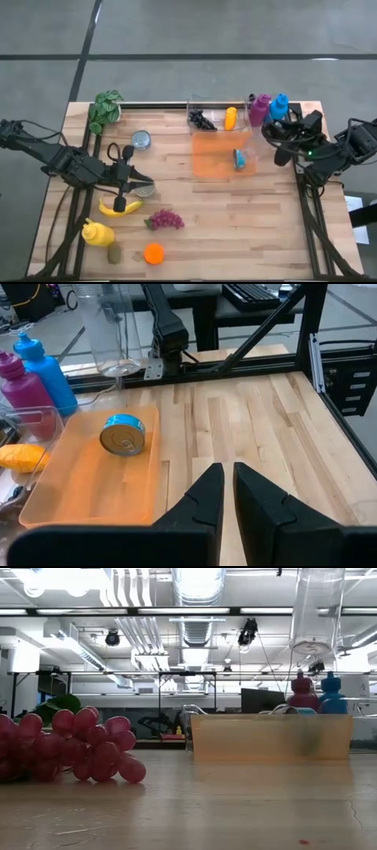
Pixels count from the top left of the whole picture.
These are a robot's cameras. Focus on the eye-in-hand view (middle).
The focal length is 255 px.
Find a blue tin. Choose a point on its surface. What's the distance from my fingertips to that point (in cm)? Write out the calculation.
Where the fingertips would meet: at (229, 471), depth: about 11.0 cm
Blue tin: at (122, 434), depth: about 48.7 cm
Ahead = object depth - fingertip depth = 48.7 - 11.0 = 37.7 cm
Right of the fingertips: about -16.8 cm
Down from the fingertips: about -0.5 cm
Straight-line distance = sqrt(ahead^2 + right^2 + down^2) = sqrt(37.7^2 + (-16.8)^2 + (-0.5)^2) = 41.3 cm
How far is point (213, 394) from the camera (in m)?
0.663
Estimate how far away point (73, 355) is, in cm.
295.0
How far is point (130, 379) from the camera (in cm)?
72.0
